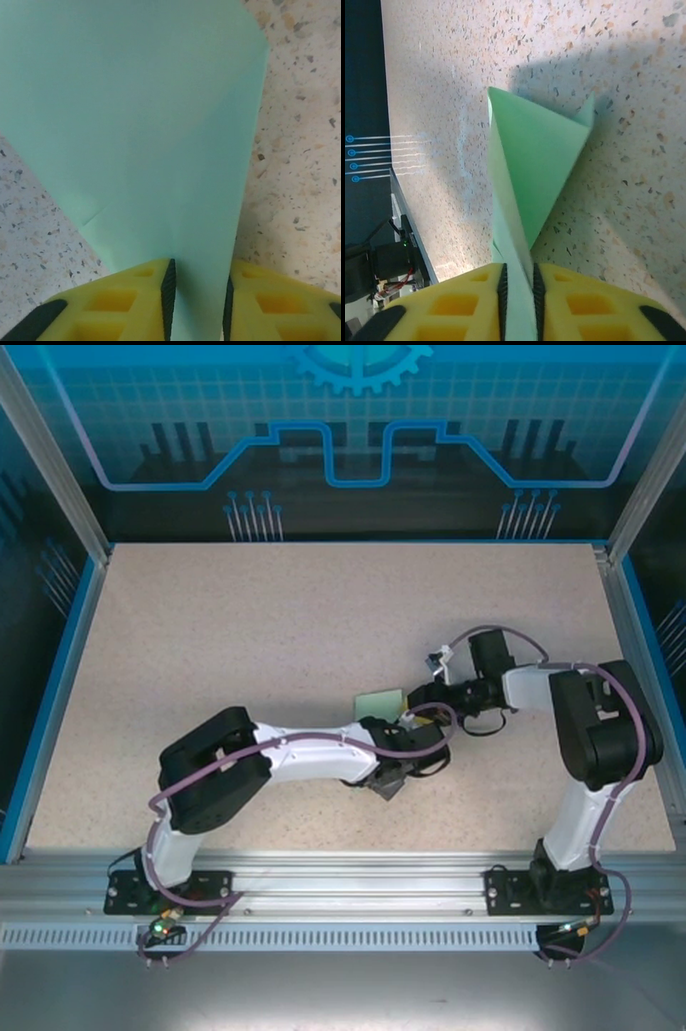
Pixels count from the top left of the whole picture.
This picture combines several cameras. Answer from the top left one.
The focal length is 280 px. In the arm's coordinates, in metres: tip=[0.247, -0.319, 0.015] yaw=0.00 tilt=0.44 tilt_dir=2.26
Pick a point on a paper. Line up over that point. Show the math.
Paper: at (130, 128)
Spot straight below the gripper: (198, 269)
Gap right in the picture ≈ -0.027 m
Gap up in the picture ≈ 0.048 m
Picture right, in the arm's axes = (cos(yaw), sin(yaw)) = (cos(0.00), sin(0.00)) = (1.000, 0.000)
Picture up, in the arm's axes = (-sin(yaw), cos(yaw)) = (0.000, 1.000)
Move = gap right * picture right + gap up * picture up = -0.027 * (1.000, 0.000) + 0.048 * (0.000, 1.000) = (-0.027, 0.048) m
Goal = tip + move = (0.247, -0.319) + (-0.027, 0.048) = (0.220, -0.271) m
Distance to move = sqrt((-0.027)^2 + 0.048^2) = 0.055 m
Lined up to begin with (within 0.02 m)? 0.055 >= 0.02, so no
